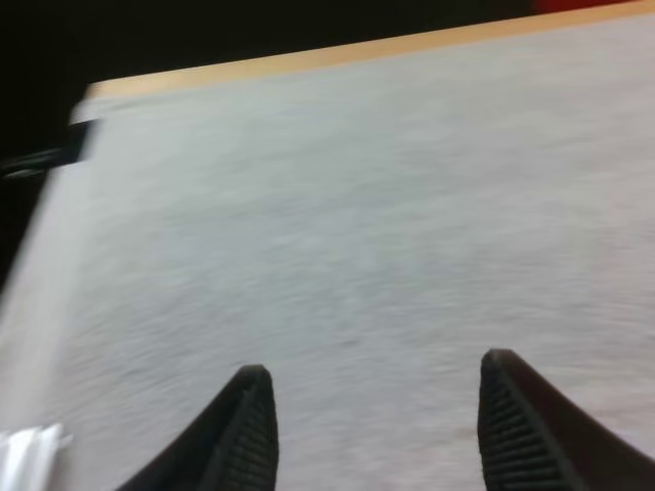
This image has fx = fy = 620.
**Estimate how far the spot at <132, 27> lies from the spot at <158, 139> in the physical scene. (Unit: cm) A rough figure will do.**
about 26cm

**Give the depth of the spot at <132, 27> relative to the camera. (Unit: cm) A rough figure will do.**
about 76cm

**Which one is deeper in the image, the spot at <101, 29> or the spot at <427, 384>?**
the spot at <101, 29>

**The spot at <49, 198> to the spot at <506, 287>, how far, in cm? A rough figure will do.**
about 38cm

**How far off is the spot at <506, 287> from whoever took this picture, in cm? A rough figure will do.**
about 41cm

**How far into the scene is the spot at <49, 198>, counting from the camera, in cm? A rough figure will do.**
about 53cm

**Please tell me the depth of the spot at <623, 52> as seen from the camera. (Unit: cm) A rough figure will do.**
about 60cm

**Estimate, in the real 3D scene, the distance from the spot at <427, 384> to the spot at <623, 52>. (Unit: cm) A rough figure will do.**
about 42cm

